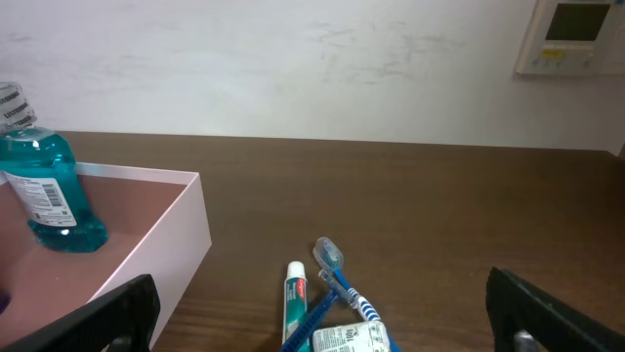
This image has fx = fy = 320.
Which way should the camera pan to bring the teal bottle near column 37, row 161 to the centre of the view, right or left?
left
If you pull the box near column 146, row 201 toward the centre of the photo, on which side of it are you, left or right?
right
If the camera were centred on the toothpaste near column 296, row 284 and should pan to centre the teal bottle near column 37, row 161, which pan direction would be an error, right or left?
right
